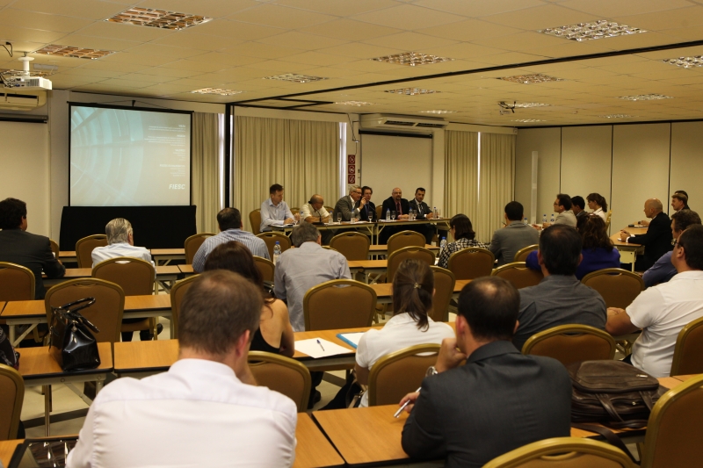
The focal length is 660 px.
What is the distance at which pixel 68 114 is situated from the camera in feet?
35.0

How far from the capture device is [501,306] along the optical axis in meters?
2.11

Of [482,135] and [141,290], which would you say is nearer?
[141,290]

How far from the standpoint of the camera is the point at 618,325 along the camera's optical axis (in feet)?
11.4

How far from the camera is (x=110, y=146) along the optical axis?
10.8m

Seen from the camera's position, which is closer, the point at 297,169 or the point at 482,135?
the point at 297,169

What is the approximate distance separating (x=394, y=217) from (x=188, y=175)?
12.5ft

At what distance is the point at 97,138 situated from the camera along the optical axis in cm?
1070

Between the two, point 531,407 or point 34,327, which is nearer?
point 531,407

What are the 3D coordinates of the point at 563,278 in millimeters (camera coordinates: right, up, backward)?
(1100, -232, -3400)

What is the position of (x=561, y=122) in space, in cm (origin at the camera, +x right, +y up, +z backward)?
(496, 263, -1545)

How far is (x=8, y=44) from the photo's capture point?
6.75 meters

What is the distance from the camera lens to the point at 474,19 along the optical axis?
17.7ft

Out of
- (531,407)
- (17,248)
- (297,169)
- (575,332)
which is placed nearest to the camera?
(531,407)

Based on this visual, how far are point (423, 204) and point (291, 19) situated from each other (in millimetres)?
7827

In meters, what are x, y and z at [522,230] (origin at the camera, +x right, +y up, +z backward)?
(1.75, 0.04, -6.71)

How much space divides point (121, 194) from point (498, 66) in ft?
22.0

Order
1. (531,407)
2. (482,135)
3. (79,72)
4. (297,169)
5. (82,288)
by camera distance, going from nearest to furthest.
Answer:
(531,407) → (82,288) → (79,72) → (297,169) → (482,135)

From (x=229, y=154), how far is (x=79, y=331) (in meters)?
9.99

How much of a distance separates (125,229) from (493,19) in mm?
3540

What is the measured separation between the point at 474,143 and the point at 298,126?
5.27 meters

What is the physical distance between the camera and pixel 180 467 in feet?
4.83

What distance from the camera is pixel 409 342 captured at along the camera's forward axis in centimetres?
291
